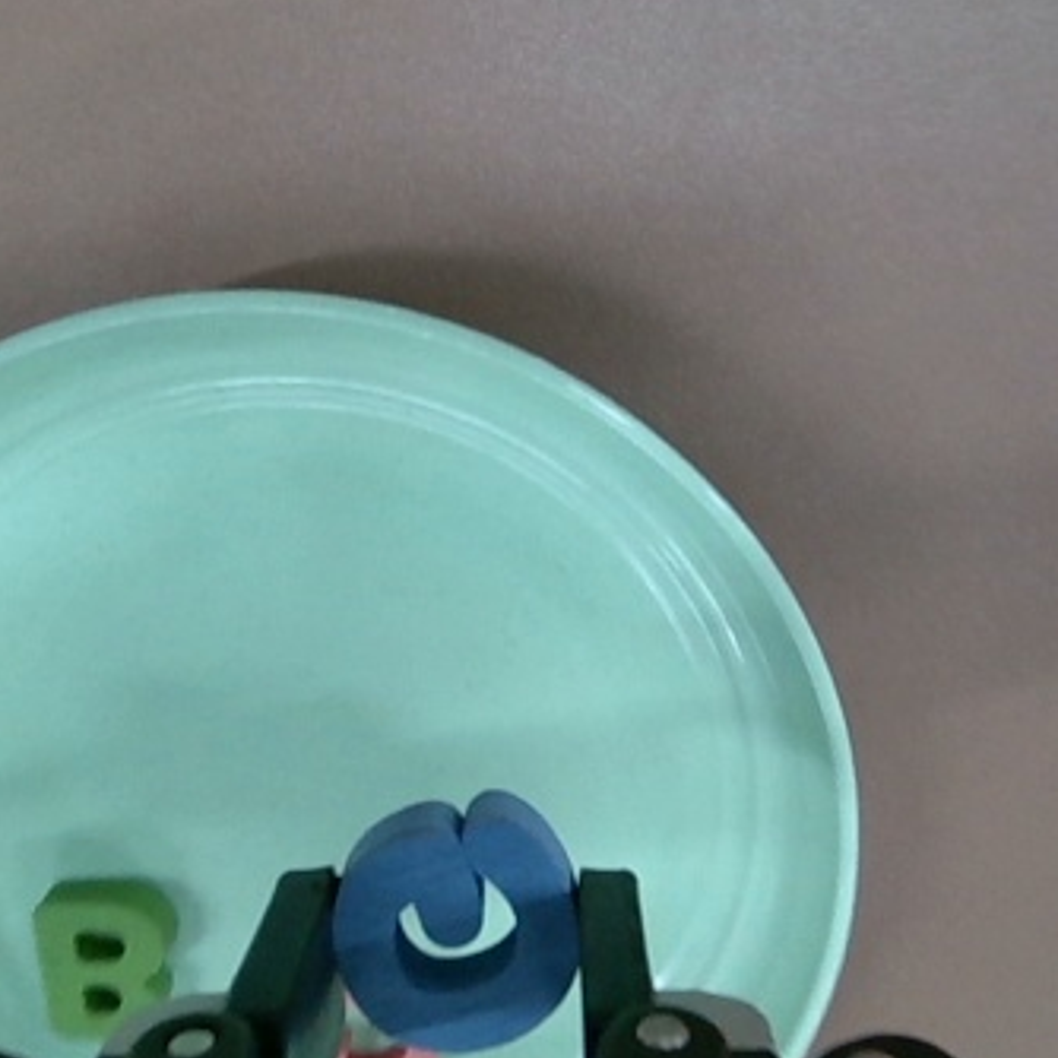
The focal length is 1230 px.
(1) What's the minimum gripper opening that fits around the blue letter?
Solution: roughly 2.9 cm
